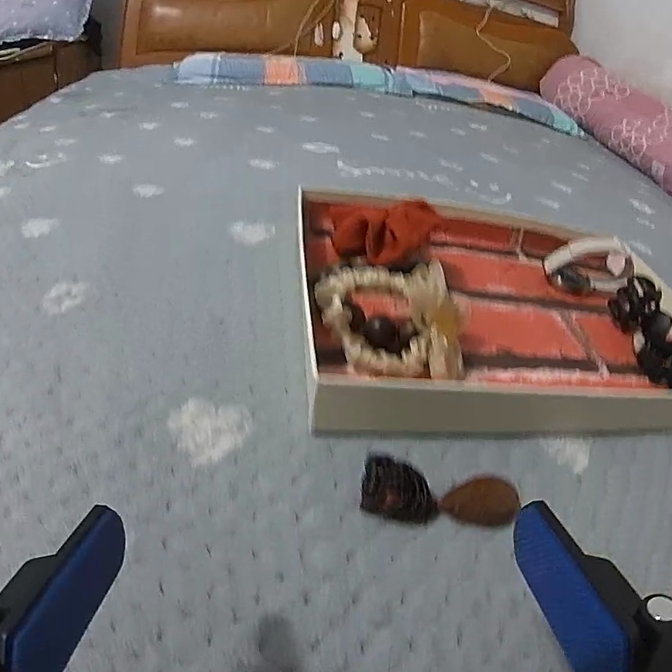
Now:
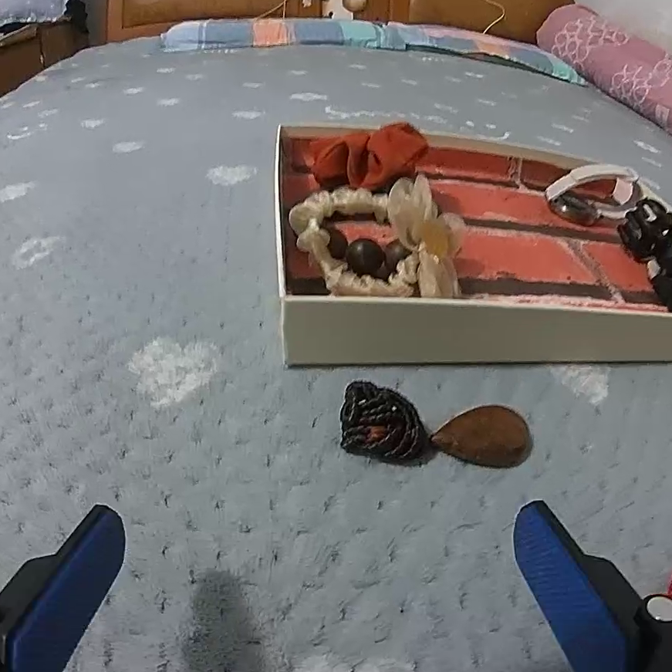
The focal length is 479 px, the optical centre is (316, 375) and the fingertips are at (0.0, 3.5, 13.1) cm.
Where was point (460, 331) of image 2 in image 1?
[463, 407]
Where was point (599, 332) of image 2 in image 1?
[585, 408]
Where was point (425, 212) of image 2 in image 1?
[438, 299]
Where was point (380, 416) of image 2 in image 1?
[395, 483]
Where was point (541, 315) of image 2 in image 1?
[534, 396]
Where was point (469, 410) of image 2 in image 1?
[469, 479]
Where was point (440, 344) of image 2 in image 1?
[445, 418]
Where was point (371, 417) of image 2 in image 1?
[387, 484]
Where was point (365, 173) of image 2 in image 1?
[382, 248]
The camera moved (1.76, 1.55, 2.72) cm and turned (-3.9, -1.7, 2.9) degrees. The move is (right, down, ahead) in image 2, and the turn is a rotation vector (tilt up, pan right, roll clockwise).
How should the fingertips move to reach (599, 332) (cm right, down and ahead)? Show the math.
Same point in image 1: (585, 408)
Lens distortion: too large to triangulate
Depth by eye ≈ 19.4 cm
Right of the camera ≈ 13.2 cm
Down from the camera ≈ -2.0 cm
Offset = (right, down, depth) − fingertips = (13.2, -2.0, 19.4) − (0.0, 3.5, 13.1) = (13.2, -5.5, 6.3) cm
Between the fingers? no
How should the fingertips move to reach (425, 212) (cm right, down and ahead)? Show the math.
Same point in image 1: (438, 299)
Lens distortion: too large to triangulate
Depth by eye ≈ 21.4 cm
Right of the camera ≈ 5.2 cm
Down from the camera ≈ -7.8 cm
Offset = (right, down, depth) − fingertips = (5.2, -7.8, 21.4) − (0.0, 3.5, 13.1) = (5.2, -11.3, 8.3) cm
Between the fingers? no
